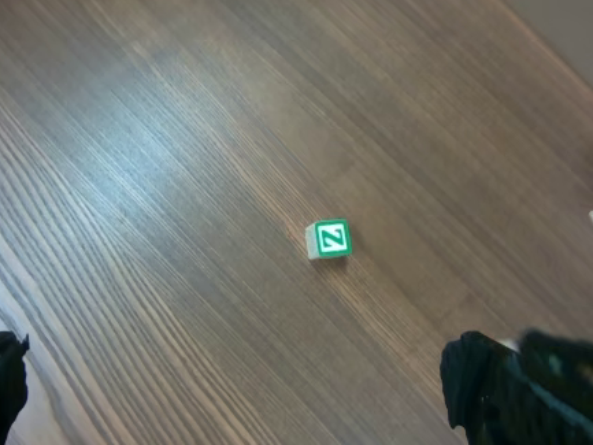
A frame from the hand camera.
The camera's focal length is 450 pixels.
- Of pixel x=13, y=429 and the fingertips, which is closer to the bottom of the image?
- Pixel x=13, y=429
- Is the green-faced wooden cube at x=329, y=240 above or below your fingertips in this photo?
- Above
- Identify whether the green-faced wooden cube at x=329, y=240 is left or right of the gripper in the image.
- Right
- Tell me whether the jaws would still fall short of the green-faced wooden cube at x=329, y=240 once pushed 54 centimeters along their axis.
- No
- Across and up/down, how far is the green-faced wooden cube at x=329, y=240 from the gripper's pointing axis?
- Right: 7.3 centimeters; down: 12.8 centimeters
